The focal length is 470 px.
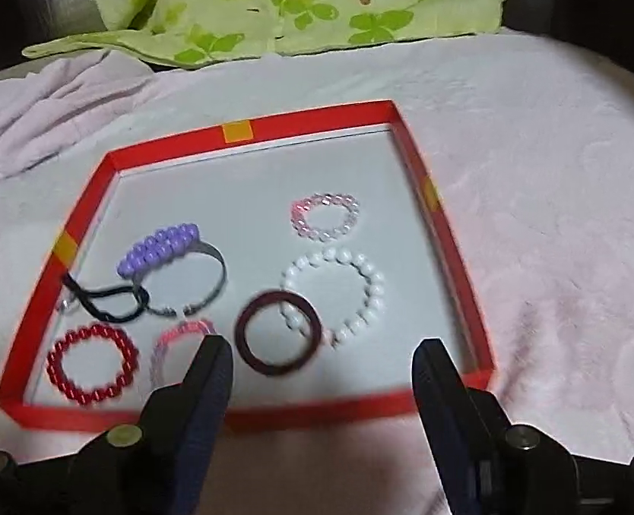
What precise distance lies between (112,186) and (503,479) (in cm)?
40.3

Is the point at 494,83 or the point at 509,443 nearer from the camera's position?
the point at 509,443

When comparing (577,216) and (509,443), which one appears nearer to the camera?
(509,443)

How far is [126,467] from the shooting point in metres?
0.07

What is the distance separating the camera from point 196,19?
699 millimetres

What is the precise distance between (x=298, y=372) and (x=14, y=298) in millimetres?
252

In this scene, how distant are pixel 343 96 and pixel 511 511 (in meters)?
0.46

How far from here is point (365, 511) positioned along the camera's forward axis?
0.605 feet

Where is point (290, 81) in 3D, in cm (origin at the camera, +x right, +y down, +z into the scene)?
(-3.2, -20.7, 52.3)

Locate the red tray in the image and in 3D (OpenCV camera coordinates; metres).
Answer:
[462,297], at (0.079, 0.022, 0.245)

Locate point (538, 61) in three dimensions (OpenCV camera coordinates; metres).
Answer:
(0.275, -0.239, 0.494)

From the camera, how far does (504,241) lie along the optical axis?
0.29 m

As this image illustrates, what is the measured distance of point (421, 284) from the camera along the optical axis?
0.27 metres

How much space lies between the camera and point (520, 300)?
25.9cm

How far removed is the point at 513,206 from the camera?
0.31 m

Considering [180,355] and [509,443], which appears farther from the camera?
[180,355]

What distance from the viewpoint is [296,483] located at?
0.652 feet

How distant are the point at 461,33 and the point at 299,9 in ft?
0.87
